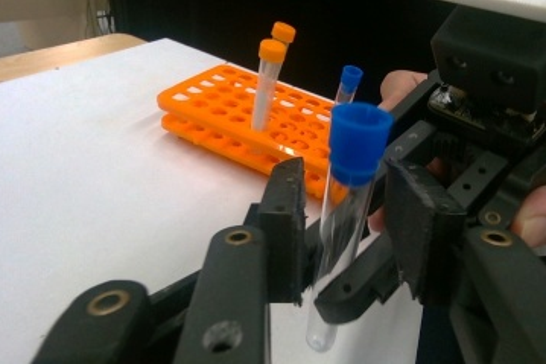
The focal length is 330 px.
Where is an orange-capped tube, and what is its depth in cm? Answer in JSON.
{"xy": [273, 51], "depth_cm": 26.0}
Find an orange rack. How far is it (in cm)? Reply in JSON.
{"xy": [207, 102], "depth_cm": 33.7}
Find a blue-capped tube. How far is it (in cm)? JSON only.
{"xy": [359, 130], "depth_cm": 8.4}
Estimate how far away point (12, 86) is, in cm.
37.0
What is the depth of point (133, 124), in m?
0.36
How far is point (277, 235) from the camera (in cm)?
7.7
